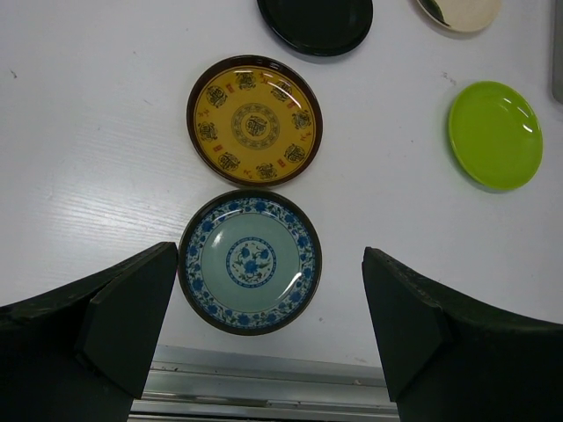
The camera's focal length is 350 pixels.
Of the black plate located at 317,22 and the mustard plate located at 254,121, the fingertips are closer to the mustard plate.
